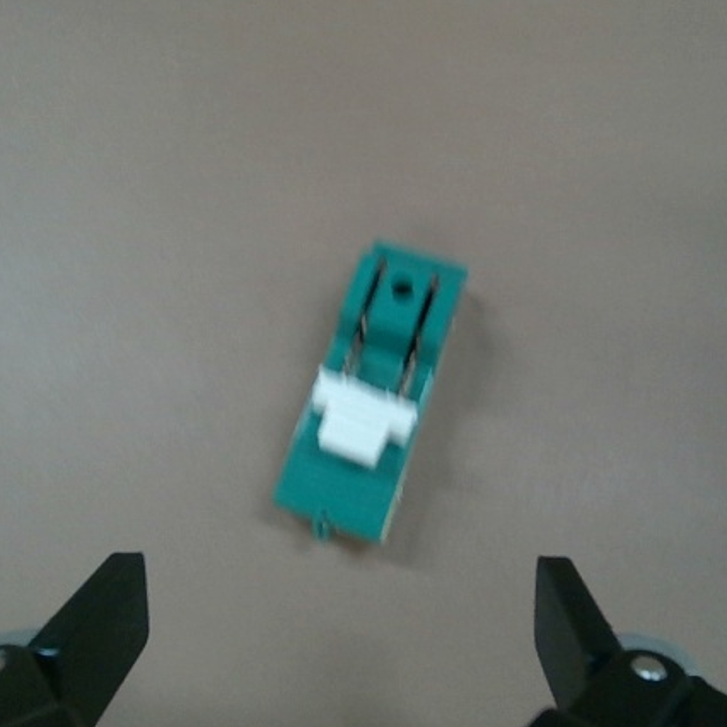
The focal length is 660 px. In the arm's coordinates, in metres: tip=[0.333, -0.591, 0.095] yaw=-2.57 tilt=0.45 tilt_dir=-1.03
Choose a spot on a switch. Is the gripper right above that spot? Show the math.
Switch: pixel (376, 393)
Where the gripper would land: (355, 594)
Gap right in the image ≈ 0.009 m
Gap up in the image ≈ 0.069 m
Image right, in the arm's axes = (cos(yaw), sin(yaw)) = (cos(-2.57), sin(-2.57)) = (-0.841, -0.541)
Image up, in the arm's axes = (-sin(yaw), cos(yaw)) = (0.541, -0.841)
Move = gap right × image right + gap up × image up = 0.009 × (-0.841, -0.541) + 0.069 × (0.541, -0.841) = (0.030, -0.063) m
Target = tip + move = (0.333, -0.591) + (0.030, -0.063) = (0.363, -0.654) m
Distance to move = √(0.030² + (-0.063)²) = 0.070 m
Lined up (within 0.02 m)? 0.070 ≥ 0.02, so no
